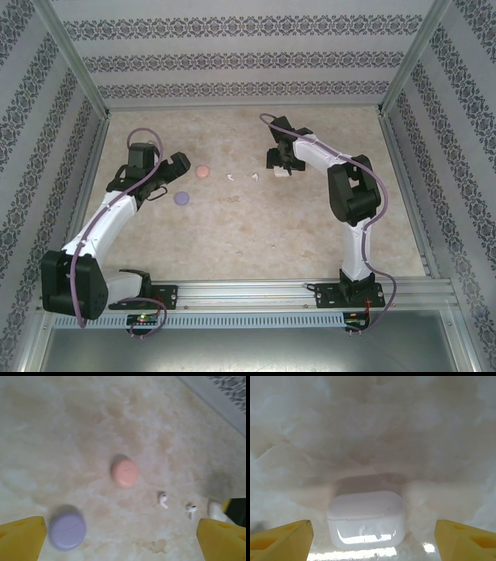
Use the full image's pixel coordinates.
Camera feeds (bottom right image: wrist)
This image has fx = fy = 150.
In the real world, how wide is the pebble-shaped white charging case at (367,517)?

2.3 inches.

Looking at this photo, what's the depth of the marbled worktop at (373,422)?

4.7 inches.

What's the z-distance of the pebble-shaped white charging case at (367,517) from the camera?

4.3 inches.

